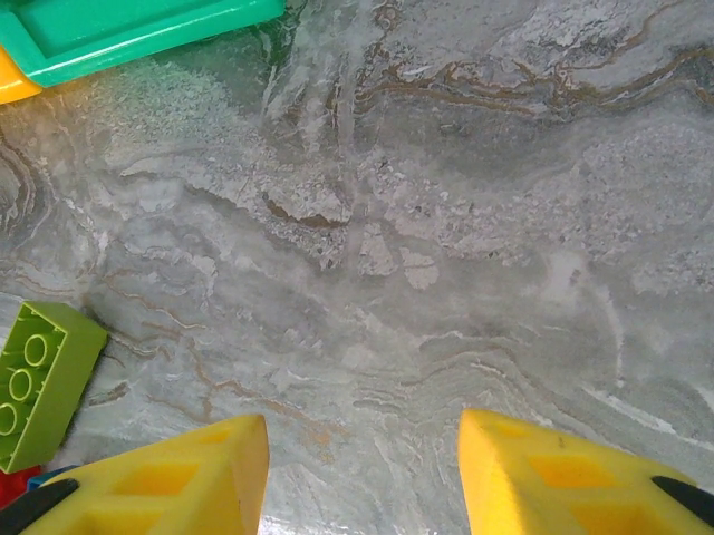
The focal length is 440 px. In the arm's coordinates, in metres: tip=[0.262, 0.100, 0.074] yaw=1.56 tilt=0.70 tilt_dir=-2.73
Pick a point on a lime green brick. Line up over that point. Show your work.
Lime green brick: at (48, 357)
Spot straight below the gripper: (420, 401)
Offset right in the picture: about -0.152 m
Offset up in the picture: about 0.016 m
Picture right, in the arm's axes = (cos(yaw), sin(yaw)) = (cos(1.56), sin(1.56)) = (0.011, 1.000)
Picture up, in the arm's axes = (-sin(yaw), cos(yaw)) = (-1.000, 0.011)
Move = offset right * picture right + offset up * picture up = -0.152 * (0.011, 1.000) + 0.016 * (-1.000, 0.011) = (-0.018, -0.152) m
Target = tip + move = (0.262, 0.100) + (-0.018, -0.152) = (0.244, -0.052) m
Distance to move = sqrt((-0.018)^2 + (-0.152)^2) = 0.153 m
Lined up already (within 0.02 m)? 0.153 >= 0.02, so no
